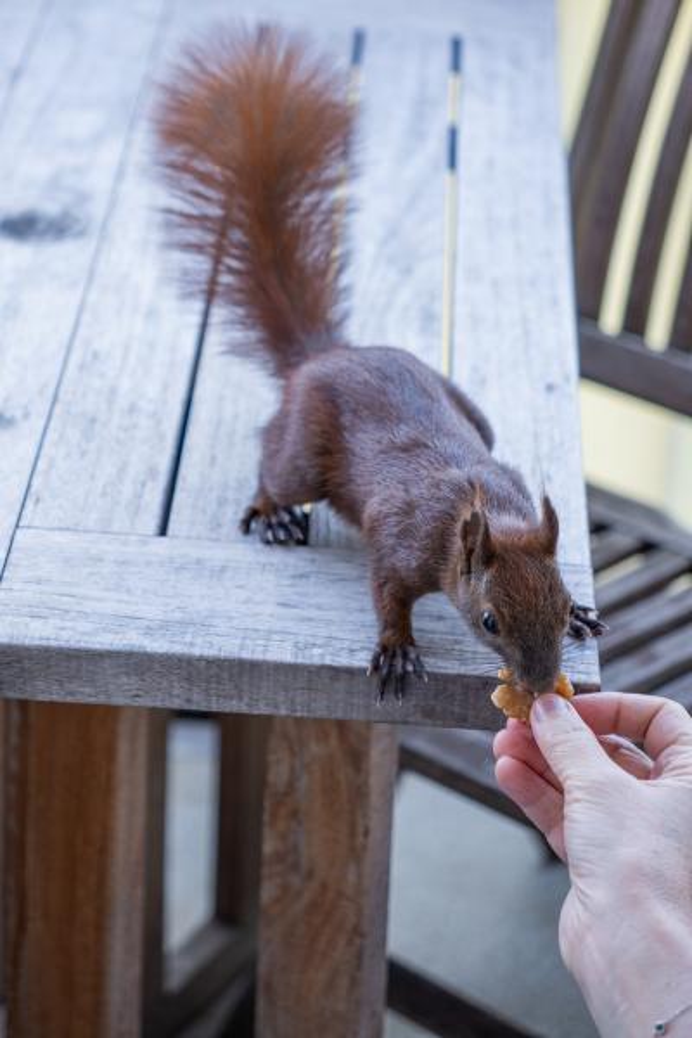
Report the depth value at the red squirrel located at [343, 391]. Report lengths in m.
1.058 m

